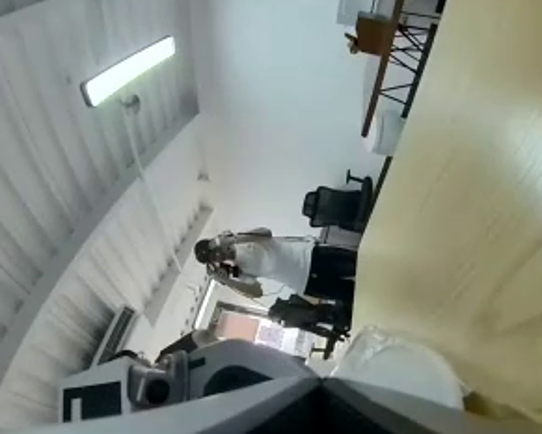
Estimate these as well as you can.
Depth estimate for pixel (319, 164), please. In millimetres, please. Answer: 3899 mm.
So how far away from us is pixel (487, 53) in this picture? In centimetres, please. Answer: 16.1 cm.
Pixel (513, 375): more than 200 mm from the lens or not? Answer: No.
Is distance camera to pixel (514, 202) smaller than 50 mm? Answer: No.
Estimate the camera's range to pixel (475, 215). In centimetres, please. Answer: 15.2 cm.
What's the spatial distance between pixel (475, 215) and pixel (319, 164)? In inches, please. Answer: 151.8 in.
